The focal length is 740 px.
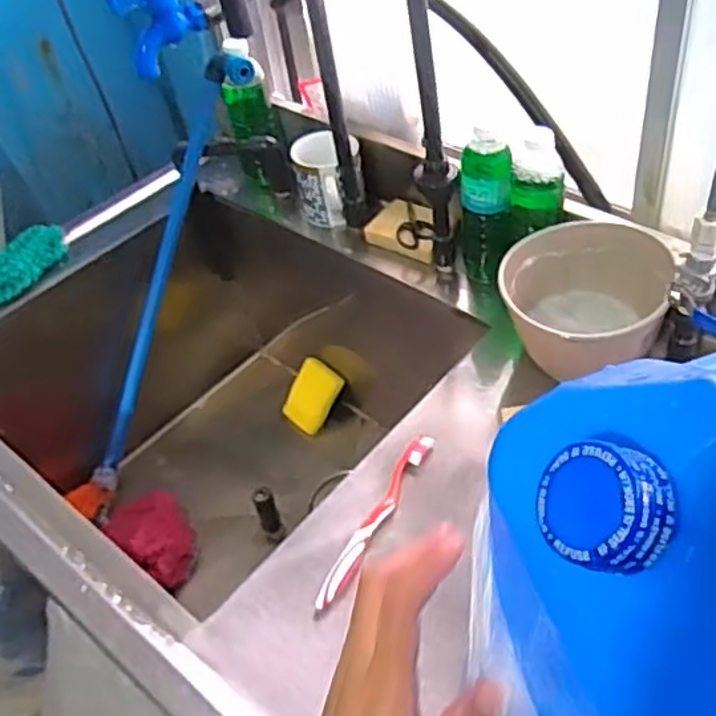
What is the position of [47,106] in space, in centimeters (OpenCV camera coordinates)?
(-47.0, -38.9, 118.2)

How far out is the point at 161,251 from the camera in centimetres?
107.2

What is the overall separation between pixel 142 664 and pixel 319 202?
57.8 centimetres

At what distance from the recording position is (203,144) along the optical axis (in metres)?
1.025

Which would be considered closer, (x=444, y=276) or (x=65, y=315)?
(x=444, y=276)

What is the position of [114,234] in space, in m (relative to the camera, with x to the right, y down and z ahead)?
(-0.333, -0.176, 1.080)

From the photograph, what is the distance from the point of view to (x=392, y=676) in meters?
0.340

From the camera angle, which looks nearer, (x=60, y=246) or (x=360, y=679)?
(x=360, y=679)

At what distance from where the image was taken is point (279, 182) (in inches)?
42.68

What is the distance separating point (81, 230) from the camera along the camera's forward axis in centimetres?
108.3

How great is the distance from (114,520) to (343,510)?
57.6cm

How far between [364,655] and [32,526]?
0.506 meters

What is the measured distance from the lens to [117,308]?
112.0 centimetres

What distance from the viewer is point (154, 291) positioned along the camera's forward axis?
1.102 m

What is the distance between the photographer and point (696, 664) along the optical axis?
221 mm

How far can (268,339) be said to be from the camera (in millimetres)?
1337

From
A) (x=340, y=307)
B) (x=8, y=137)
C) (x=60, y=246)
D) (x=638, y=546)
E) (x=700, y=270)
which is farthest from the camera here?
(x=340, y=307)

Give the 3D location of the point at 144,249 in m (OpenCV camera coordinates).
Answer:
(-0.299, -0.159, 1.097)

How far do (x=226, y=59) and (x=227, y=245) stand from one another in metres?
0.329

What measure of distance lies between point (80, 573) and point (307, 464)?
21.62 inches

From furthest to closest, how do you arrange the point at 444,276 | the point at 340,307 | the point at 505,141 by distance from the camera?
1. the point at 340,307
2. the point at 444,276
3. the point at 505,141

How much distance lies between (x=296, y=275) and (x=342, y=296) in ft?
0.306

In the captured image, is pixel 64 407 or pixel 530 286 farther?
pixel 64 407
